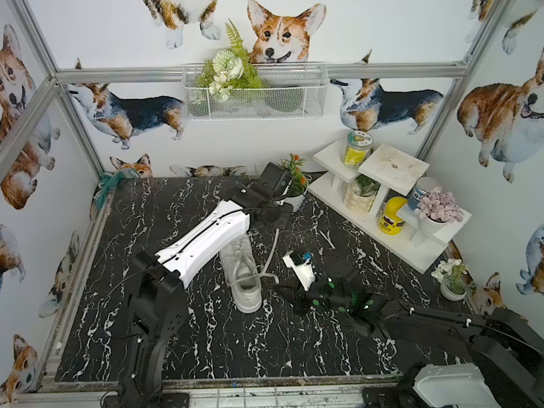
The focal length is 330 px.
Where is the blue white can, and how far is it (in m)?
(422, 187), 0.870 m
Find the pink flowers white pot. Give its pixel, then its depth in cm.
(439, 207), 80.4 cm
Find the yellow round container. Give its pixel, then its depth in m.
(389, 223), 1.009 m
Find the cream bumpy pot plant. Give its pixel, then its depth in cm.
(359, 197), 105.5 cm
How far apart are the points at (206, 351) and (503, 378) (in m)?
0.621
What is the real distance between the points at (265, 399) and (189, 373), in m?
0.195
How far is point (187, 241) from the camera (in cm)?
54.2
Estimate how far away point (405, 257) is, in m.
1.001
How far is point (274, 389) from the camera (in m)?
0.786
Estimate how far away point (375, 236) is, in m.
1.052
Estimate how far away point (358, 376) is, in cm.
80.8
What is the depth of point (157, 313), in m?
0.505
